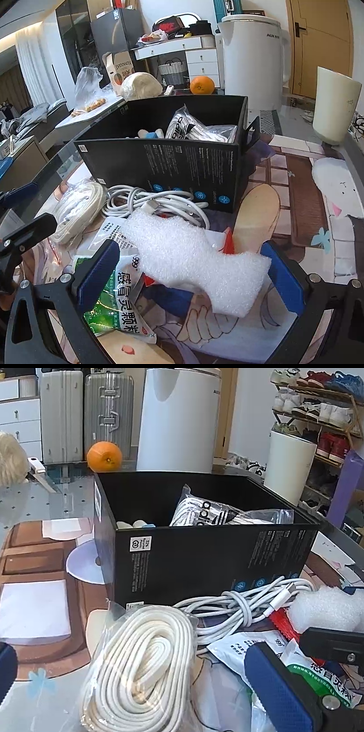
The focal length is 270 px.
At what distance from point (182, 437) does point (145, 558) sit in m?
0.333

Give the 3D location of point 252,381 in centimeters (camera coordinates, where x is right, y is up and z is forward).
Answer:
(73.8, 158.6, 217.0)

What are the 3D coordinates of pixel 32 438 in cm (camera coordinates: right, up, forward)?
(-101.6, 81.3, 158.6)

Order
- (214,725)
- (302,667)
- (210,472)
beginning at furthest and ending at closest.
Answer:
(210,472) > (302,667) > (214,725)

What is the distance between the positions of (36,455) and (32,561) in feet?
6.018

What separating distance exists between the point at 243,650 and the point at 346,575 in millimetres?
227

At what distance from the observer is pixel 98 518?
21.7 centimetres

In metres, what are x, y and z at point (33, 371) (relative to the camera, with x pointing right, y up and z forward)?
(-0.961, 1.294, 1.395)

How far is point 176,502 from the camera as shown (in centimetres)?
28.4

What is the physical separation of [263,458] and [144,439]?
2.105 meters

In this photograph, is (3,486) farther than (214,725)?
Yes

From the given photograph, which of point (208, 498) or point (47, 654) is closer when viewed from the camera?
point (47, 654)

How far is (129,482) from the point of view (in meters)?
0.251

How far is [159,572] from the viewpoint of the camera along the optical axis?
0.175 m

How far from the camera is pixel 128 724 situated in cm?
11.7

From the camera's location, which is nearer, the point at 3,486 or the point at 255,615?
the point at 255,615

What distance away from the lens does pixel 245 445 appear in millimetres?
2491

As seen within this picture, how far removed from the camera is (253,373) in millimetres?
2126

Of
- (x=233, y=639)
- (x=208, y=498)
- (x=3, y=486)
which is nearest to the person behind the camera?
(x=233, y=639)

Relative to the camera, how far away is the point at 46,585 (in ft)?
0.672

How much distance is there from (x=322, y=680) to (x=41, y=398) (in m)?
1.987

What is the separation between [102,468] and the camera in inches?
17.63

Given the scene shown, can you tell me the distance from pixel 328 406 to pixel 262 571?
162.5cm
